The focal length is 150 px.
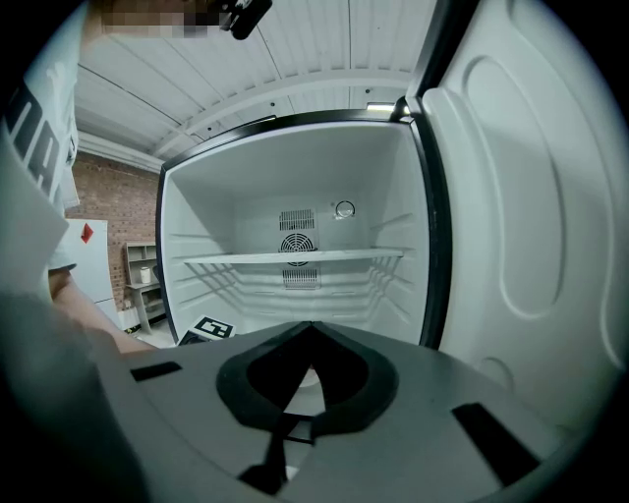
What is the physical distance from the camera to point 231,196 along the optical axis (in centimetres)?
31.0

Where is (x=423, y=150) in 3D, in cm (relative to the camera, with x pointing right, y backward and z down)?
(11.1, -11.2, -9.8)

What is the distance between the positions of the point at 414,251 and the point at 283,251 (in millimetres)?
290

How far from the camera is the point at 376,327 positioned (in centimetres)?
28.4

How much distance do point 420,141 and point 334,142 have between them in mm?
104

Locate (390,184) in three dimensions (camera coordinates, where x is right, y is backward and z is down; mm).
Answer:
(115, -193, -95)

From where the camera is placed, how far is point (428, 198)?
0.382ft

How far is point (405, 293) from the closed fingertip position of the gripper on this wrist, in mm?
146

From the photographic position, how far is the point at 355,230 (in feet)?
1.148

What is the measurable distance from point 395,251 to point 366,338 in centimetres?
14.4

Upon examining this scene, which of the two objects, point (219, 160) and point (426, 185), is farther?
point (219, 160)

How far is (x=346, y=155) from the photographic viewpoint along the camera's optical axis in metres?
0.193

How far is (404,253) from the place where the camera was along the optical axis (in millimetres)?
175

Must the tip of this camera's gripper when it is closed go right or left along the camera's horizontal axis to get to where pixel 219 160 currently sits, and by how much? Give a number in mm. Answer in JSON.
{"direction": "left", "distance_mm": 133}

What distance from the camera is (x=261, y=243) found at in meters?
0.379

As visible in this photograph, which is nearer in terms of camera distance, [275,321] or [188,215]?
[188,215]

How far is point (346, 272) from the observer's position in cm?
35.9

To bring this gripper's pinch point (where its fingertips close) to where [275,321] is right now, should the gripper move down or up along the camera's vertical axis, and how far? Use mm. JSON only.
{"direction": "down", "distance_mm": 151}

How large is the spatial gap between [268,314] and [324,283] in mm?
181

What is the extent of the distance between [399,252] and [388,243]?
4.6 cm

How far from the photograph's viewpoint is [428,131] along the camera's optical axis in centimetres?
8.7

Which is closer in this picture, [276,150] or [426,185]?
[426,185]

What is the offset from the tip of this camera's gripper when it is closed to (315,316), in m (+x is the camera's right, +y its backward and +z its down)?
(0.016, -0.265, 0.129)

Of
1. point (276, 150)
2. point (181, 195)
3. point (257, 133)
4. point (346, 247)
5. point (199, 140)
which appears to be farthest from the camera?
point (199, 140)

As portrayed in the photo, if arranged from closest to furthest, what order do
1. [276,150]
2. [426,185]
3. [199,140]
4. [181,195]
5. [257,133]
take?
[426,185], [257,133], [276,150], [181,195], [199,140]

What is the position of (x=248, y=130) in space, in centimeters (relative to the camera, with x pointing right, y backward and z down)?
(-8.5, -15.5, -15.6)

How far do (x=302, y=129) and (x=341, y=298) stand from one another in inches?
13.99
